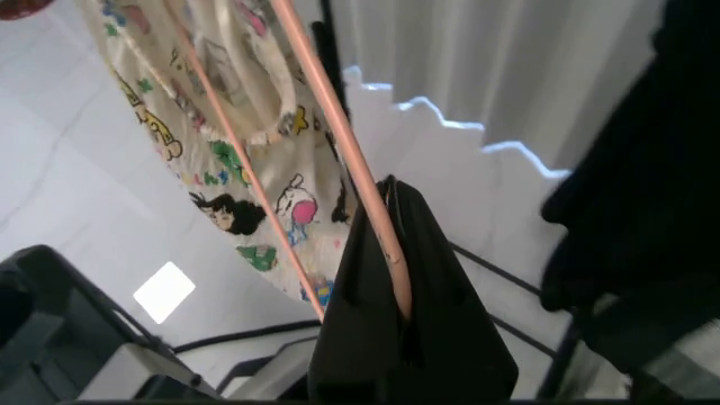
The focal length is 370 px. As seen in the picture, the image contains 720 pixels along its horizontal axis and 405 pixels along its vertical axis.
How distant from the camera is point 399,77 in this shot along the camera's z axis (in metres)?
1.474

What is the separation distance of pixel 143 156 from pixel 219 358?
3.003 ft

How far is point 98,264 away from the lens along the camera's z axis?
1283 millimetres

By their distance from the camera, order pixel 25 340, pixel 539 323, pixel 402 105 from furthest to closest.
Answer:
pixel 402 105
pixel 539 323
pixel 25 340

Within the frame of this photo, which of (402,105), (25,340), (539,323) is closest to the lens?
(25,340)

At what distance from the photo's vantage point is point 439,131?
56.40 inches

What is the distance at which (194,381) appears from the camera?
393mm

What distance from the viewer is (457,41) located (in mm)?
1232

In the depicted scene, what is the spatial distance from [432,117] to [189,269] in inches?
42.00

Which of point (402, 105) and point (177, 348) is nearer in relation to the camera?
point (177, 348)

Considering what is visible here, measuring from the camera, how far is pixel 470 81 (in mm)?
1320

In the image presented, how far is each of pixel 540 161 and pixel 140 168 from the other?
5.115ft

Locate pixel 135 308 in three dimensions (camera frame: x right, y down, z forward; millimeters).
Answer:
(-727, 349, 1189)

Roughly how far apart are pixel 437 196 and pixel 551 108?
1.548 ft

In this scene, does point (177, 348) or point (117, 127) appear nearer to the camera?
point (177, 348)

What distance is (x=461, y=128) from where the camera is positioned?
56.11 inches

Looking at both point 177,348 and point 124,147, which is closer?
point 177,348

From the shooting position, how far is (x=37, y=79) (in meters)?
1.843

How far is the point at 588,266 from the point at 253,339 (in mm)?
913

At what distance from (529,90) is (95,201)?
5.419ft

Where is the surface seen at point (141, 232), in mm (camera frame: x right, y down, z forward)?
(-792, 109, 1332)

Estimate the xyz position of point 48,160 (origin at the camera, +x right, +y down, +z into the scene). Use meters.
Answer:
(-1.331, -0.182, 1.560)

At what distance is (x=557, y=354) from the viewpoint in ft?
3.240
